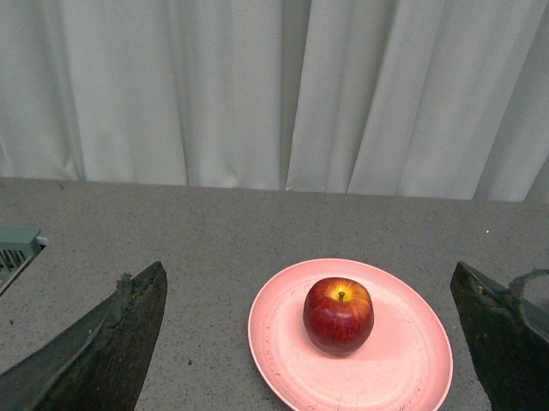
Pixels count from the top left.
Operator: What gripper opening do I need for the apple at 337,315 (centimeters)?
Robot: 7.3 centimeters.
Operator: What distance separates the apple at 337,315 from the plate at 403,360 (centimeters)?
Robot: 10.8 centimeters.
